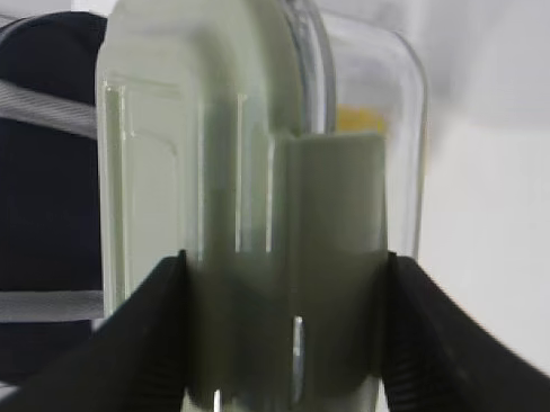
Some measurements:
Estimate depth: the spot at column 211, row 97.
The depth is 0.098 m.

Hey, which is nearer the camera, the spot at column 515, row 316 or the spot at column 132, row 234?
I'd say the spot at column 132, row 234.

What is the depth value of the spot at column 470, row 25?
It's roughly 0.296 m from the lens.

